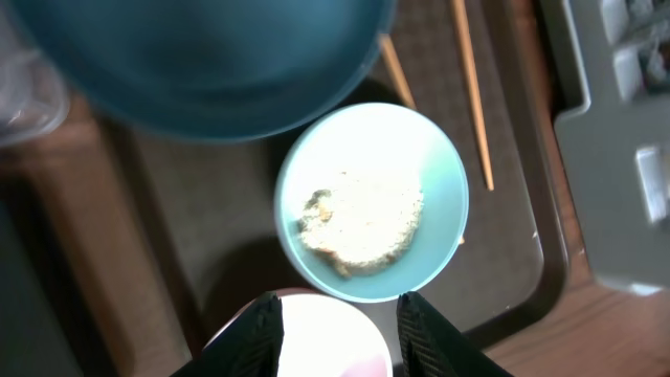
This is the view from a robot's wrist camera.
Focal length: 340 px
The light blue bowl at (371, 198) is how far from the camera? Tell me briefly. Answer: The camera is 23.6 cm from the light blue bowl at (371, 198).
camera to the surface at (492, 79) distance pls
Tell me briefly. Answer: 27.2 cm.
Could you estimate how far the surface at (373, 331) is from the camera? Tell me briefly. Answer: It's roughly 20.4 cm from the lens.
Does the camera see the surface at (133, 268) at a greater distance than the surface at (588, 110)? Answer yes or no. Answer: no
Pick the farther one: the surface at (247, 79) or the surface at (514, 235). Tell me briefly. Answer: The surface at (514, 235), by depth.
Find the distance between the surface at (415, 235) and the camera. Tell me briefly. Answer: Approximately 24.1 cm.
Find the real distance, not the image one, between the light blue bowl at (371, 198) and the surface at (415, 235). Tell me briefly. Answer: 4.1 cm
